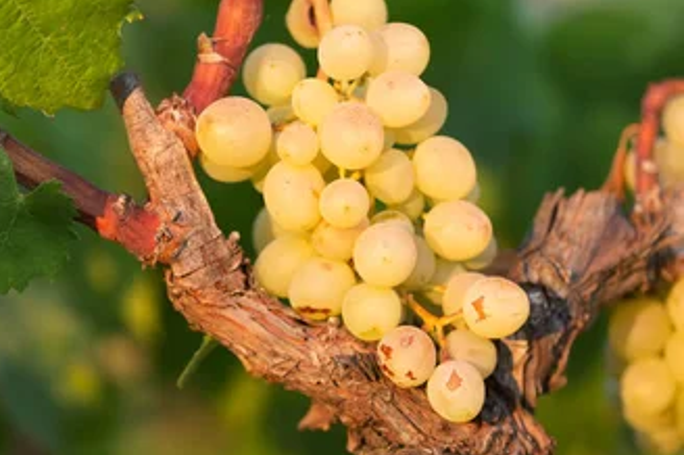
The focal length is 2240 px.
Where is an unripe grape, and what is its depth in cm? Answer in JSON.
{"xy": [234, 132], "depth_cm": 53.2}
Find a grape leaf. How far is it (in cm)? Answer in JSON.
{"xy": [3, 228], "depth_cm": 53.6}
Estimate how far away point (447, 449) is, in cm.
53.7
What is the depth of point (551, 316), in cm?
58.3
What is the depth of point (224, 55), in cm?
55.5
